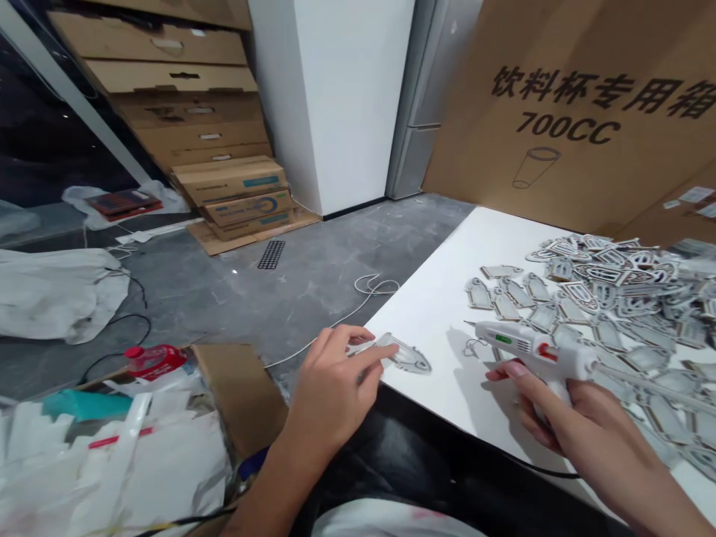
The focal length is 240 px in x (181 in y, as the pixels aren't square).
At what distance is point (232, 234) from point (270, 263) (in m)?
0.36

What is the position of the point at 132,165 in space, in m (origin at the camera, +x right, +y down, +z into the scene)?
(-1.252, -0.763, 1.376)

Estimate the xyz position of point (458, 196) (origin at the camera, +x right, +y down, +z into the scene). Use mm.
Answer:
(271, -259, 633)

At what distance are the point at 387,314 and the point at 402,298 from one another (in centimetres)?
4.5

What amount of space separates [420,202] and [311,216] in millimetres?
964

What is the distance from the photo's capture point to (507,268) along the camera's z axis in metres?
0.43

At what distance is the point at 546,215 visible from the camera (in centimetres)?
55.9

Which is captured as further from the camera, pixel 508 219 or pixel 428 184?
pixel 428 184

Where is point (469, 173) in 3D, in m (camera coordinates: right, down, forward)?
(0.272, -0.310, 0.572)

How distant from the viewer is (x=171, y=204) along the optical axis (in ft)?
4.67

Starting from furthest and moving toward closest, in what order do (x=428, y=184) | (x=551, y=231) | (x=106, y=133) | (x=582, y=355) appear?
(x=106, y=133) > (x=428, y=184) > (x=551, y=231) > (x=582, y=355)

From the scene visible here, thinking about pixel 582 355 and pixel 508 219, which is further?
pixel 508 219

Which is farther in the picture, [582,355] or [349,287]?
[349,287]

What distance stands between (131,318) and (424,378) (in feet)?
4.44

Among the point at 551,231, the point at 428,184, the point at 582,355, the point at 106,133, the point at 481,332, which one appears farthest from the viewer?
the point at 106,133

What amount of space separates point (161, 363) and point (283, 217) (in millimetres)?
1181

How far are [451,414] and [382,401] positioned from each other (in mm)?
204

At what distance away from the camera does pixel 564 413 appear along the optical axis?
186 mm

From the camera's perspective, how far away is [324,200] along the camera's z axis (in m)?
1.60

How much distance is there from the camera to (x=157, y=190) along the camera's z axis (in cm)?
144.1

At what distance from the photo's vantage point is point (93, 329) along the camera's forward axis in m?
1.05

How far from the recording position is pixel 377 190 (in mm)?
1837

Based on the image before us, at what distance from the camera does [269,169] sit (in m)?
1.27
